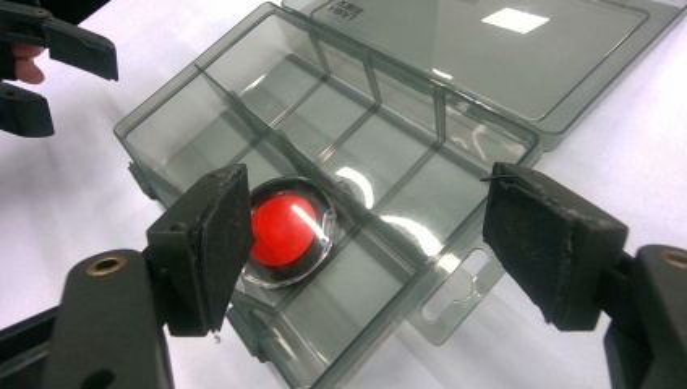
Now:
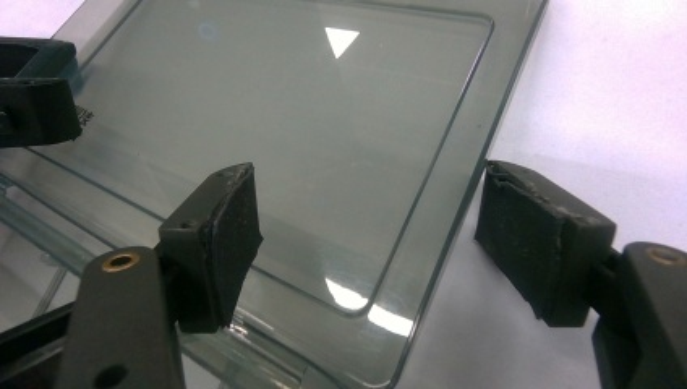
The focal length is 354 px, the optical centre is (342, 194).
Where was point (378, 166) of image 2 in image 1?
[544, 79]
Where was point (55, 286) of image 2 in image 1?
[296, 102]
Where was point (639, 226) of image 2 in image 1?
out of view
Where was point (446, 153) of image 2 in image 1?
[592, 80]
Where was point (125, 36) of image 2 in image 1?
out of view
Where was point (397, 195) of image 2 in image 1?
[553, 95]
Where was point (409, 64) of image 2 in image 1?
[580, 31]
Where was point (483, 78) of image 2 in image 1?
[630, 47]
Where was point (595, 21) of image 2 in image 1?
out of view
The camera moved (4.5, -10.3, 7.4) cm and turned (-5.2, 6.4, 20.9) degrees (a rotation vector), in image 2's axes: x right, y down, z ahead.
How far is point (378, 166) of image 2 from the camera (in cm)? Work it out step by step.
Match in image 1: (544, 79)
Lens distortion: small
With the camera's turn undone = (544, 79) rotated by (5.2, -6.4, -20.9) degrees = (444, -9)
Shift in y = -9 - 166 = -175 px
Pixels from centre = -9 - 194 = -203 px
Depth = (focal length · move down - pixels from centre · move ahead) / shift = (354 · (-10.3) - (-203) · 7.4) / (-175) = (-3646.2 - (-1502.2)) / (-175) = -2144 / (-175) = 12.3 cm
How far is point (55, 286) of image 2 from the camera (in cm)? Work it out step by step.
Match in image 1: (296, 102)
Lens distortion: small
With the camera's turn undone = (296, 102) rotated by (5.2, -6.4, -20.9) degrees = (216, 96)
Shift in y = 96 - 286 = -190 px
Pixels from centre = 96 - 194 = -98 px
Depth = (focal length · move down - pixels from centre · move ahead) / shift = (354 · (-10.3) - (-98) · 7.4) / (-190) = (-3646.2 - (-725.2)) / (-190) = -2921 / (-190) = 15.4 cm
